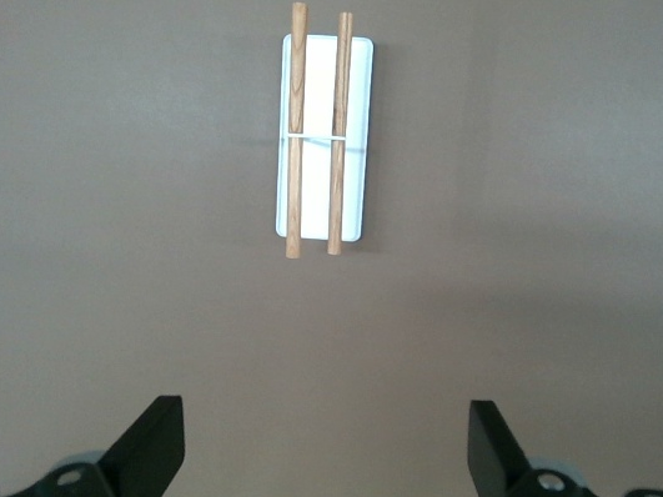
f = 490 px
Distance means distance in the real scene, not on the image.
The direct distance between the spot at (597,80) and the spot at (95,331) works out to 27.9 inches.
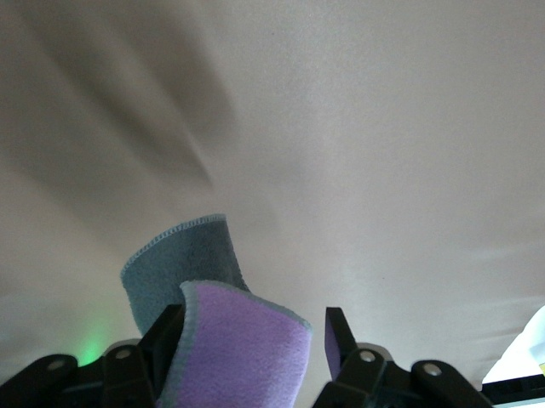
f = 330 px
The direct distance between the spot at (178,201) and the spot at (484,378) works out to 43.7 inches.
